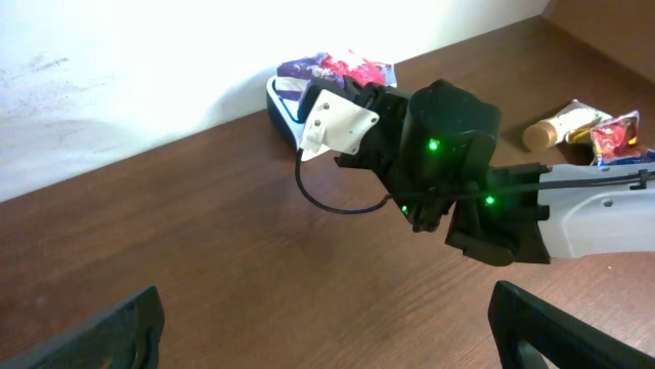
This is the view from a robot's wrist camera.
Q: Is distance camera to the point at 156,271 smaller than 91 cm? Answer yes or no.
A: yes
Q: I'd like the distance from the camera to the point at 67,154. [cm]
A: 46.0 cm
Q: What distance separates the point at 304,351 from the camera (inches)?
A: 15.0 in
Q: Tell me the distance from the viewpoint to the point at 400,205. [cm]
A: 31.9 cm
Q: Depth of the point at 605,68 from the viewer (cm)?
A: 78.9 cm
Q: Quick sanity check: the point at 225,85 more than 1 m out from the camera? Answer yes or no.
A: no
